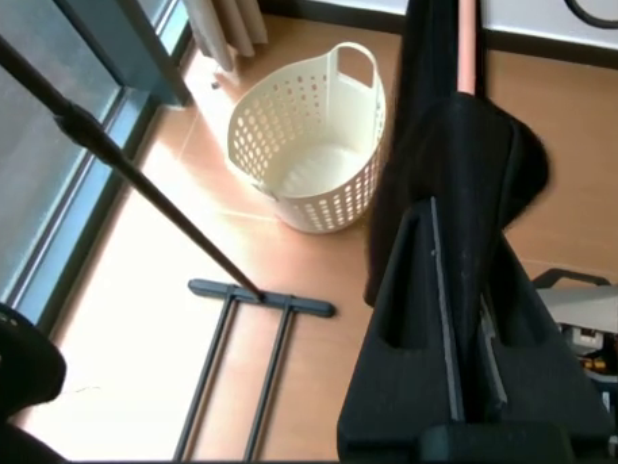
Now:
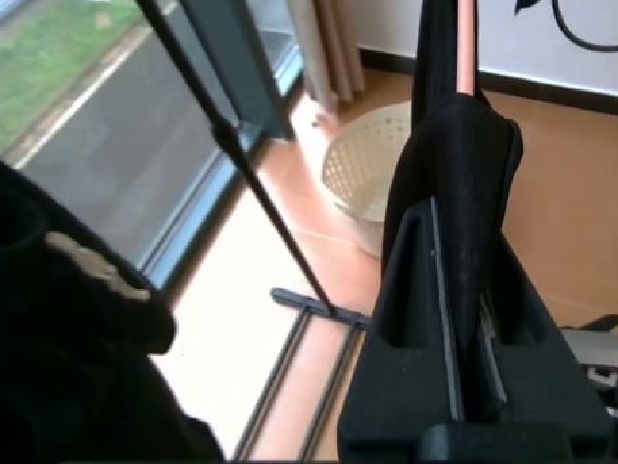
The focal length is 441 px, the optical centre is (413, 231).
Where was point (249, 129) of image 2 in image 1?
[134, 95]
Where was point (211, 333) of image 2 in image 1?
[124, 339]
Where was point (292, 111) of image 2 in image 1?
[185, 71]
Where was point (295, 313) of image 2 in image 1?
[220, 303]
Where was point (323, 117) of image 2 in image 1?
[223, 76]
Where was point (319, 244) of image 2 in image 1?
[238, 223]
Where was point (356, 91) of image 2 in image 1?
[257, 43]
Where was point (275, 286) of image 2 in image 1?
[192, 277]
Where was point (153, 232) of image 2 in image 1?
[28, 231]
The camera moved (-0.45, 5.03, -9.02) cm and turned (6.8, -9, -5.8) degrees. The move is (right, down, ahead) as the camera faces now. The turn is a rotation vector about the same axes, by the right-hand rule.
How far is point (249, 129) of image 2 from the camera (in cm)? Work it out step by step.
Match in image 1: (134, 95)
Lens distortion: small
Without the rotation = (134, 95) rotated by (-6.8, 9, 5.8) degrees = (240, 138)
Shift in x = 240 - 249 = -9 px, too small to triangulate
Depth by eye: about 160.1 cm
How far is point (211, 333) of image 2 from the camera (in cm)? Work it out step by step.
Match in image 1: (124, 339)
Lens distortion: small
Without the rotation = (124, 339) rotated by (-6.8, 9, 5.8) degrees = (196, 359)
Shift in y = 359 - 333 = 26 px
Pixels from centre = 359 - 231 = 128 px
Depth = (focal length * move down - pixels from centre * move ahead) / shift = (441 * 5.03 - 128 * (-9.02)) / 26 = (2218.23 - (-1154.56)) / 26 = 3372.79 / 26 = 129.7 cm
